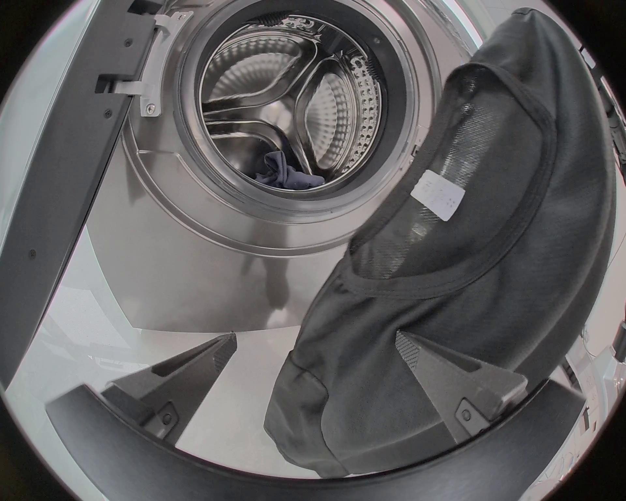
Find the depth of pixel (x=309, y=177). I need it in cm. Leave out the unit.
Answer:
28.6
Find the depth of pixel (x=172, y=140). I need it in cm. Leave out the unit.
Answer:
13.0
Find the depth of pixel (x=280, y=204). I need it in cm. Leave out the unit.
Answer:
21.9
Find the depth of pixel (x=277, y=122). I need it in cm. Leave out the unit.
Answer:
37.1
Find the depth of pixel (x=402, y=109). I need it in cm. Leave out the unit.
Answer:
19.3
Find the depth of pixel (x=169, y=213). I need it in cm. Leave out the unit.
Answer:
16.6
